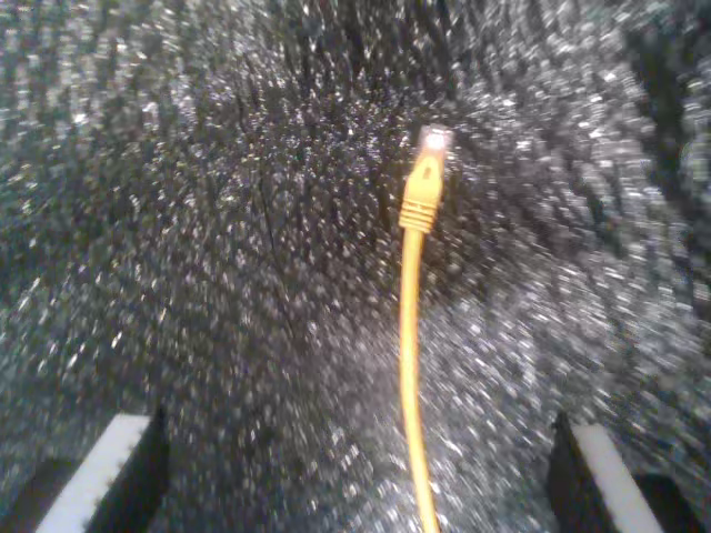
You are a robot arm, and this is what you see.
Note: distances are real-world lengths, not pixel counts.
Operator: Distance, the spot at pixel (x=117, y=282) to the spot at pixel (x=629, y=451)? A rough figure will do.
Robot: roughly 21cm
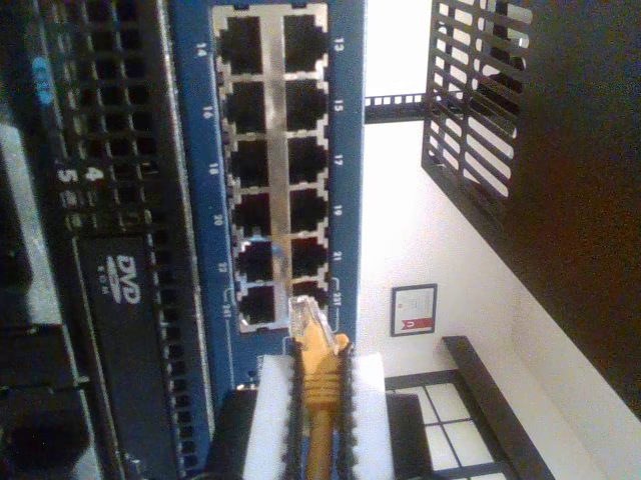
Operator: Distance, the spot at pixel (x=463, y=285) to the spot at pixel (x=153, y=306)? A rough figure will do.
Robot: roughly 278cm
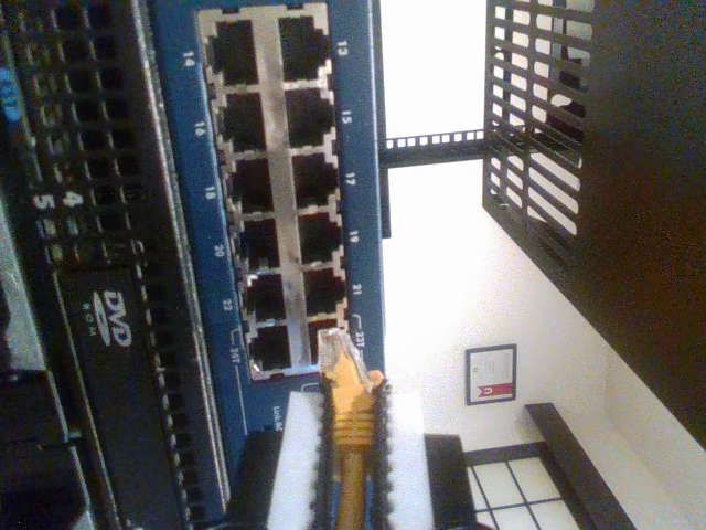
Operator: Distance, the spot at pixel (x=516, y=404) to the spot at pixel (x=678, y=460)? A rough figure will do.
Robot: roughly 64cm
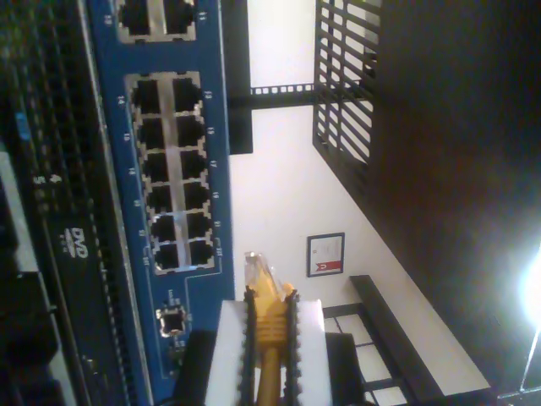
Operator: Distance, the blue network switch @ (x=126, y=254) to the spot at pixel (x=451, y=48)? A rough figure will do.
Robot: roughly 23cm
